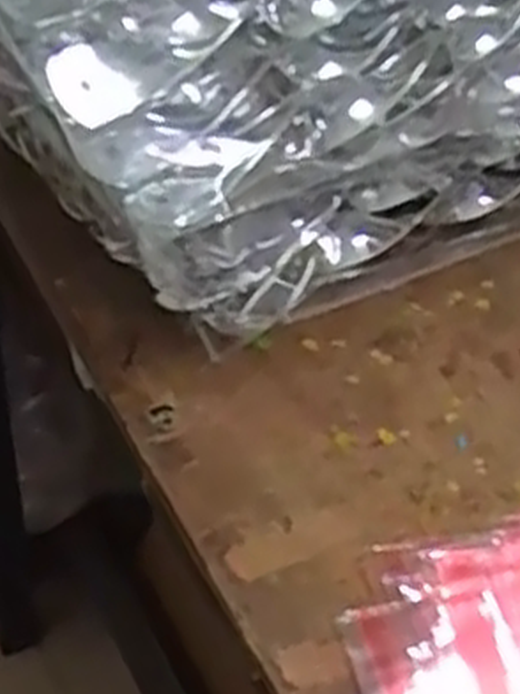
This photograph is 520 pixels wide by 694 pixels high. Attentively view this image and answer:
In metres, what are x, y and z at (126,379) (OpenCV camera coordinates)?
(-0.047, 0.012, 0.412)

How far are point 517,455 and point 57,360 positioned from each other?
736 millimetres

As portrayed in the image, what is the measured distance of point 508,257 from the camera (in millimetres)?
476

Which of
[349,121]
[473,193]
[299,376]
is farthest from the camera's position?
[473,193]

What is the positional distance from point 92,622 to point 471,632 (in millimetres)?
798

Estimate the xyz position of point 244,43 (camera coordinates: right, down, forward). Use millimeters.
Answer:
(-5, -96, 386)

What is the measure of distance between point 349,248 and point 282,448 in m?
0.09

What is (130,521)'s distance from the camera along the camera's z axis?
1025mm

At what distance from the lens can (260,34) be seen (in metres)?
0.39

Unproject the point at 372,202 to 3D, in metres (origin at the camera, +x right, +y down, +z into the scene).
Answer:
(0.043, -0.054, 0.455)

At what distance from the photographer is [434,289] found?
0.45m

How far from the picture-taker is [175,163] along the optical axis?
0.36 m

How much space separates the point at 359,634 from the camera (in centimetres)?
33.7

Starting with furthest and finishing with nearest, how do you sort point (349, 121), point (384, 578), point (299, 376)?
point (299, 376) > point (349, 121) > point (384, 578)

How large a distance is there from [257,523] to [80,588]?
2.399 ft

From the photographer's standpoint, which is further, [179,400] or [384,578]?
[179,400]

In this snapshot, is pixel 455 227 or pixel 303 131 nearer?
pixel 303 131

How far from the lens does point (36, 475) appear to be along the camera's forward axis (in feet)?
3.29

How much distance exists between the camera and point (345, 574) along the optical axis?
1.177 feet

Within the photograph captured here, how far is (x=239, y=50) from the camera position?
387 mm

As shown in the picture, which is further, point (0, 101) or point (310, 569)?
point (0, 101)

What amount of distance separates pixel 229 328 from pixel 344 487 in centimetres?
6.7

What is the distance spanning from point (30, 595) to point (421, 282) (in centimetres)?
73.3
